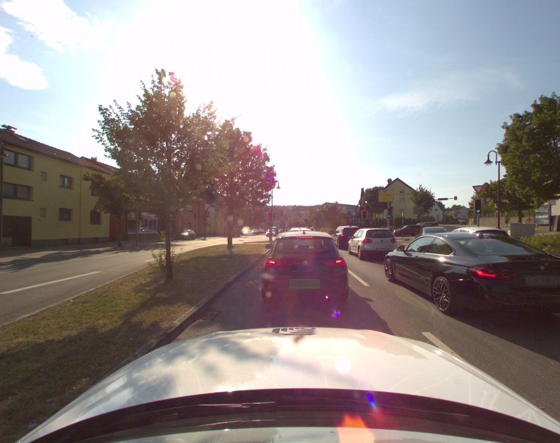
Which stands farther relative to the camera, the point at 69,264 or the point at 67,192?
the point at 67,192

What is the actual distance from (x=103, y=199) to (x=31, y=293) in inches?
713

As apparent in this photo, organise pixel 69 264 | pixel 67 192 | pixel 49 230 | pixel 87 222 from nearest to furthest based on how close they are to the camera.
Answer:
pixel 69 264
pixel 49 230
pixel 67 192
pixel 87 222

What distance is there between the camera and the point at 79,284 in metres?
7.62

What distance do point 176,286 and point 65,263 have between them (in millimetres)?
10085

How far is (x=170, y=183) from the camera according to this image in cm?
717

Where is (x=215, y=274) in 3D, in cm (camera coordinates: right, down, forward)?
(-189, 157, 805)

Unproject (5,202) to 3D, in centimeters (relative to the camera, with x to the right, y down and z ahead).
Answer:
(-1824, -127, 1873)

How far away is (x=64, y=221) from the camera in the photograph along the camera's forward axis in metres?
23.5

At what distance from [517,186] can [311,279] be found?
1461 cm

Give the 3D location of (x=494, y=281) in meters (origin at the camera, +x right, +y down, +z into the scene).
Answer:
(3.10, 0.86, 3.75)

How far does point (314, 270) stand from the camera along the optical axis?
4946 millimetres

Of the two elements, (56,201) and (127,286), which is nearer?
(127,286)

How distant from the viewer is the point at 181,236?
37.0 metres

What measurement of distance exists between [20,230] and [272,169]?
18.7m

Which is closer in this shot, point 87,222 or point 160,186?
point 160,186

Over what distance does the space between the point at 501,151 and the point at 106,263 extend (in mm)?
21274

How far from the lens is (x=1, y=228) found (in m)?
18.4

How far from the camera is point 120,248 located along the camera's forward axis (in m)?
22.4

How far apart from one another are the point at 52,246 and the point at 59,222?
7.22 ft

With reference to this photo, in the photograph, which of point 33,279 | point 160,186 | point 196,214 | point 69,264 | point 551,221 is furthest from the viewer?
point 196,214

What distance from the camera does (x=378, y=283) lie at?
696 cm

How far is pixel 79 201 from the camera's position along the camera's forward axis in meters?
25.0
